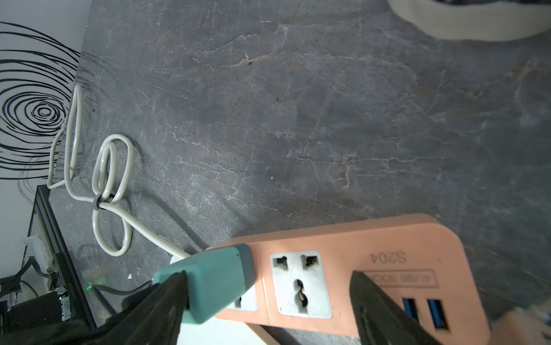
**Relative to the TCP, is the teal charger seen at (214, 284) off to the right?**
no

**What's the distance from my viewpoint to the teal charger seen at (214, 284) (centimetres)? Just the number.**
10.1

